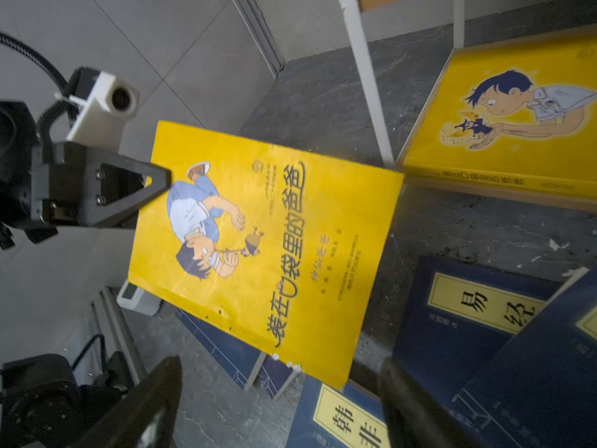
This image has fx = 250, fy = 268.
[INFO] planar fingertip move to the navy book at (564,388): 18 cm right, 6 cm down
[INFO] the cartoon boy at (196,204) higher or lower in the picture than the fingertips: higher
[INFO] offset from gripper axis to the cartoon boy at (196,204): 7 cm left, 0 cm up
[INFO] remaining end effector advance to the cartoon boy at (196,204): 14 cm
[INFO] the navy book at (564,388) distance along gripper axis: 3 cm
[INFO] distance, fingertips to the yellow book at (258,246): 11 cm
